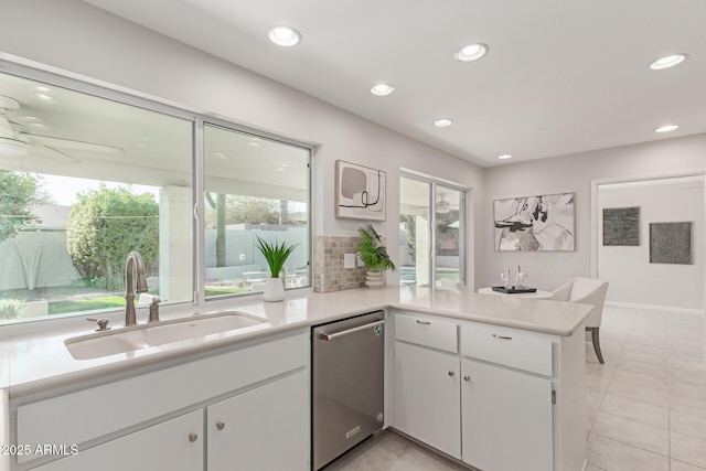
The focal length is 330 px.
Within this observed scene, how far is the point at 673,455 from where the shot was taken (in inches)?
74.0

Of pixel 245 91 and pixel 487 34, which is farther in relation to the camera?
pixel 245 91

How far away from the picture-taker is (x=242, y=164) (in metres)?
2.27

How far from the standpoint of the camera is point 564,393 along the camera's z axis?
1.46 m

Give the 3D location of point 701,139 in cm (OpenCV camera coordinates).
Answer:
(381, -105, 357)

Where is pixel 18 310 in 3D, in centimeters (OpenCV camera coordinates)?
(-149, 33, 145)

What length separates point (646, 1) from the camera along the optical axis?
5.16ft

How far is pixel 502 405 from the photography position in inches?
63.2

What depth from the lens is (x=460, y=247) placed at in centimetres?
491

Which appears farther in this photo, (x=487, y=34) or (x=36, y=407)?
(x=487, y=34)

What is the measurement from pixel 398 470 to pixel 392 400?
38 cm

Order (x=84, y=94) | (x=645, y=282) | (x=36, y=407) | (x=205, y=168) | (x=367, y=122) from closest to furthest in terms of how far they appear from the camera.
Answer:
1. (x=36, y=407)
2. (x=84, y=94)
3. (x=205, y=168)
4. (x=367, y=122)
5. (x=645, y=282)

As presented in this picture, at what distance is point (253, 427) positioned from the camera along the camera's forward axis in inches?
56.1

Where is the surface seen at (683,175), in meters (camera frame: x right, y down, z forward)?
(3.71, -0.67, 3.66)

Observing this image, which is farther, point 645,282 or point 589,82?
point 645,282

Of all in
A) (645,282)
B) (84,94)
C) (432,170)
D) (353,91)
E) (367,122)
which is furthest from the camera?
(645,282)

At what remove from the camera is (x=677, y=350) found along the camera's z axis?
3.57 metres

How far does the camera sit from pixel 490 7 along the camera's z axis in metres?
1.60

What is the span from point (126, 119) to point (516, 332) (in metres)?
2.31

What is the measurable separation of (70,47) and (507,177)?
16.5 feet

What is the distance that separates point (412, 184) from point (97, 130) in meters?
3.02

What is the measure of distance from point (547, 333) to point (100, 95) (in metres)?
2.45

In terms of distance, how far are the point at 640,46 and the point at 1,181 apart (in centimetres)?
339
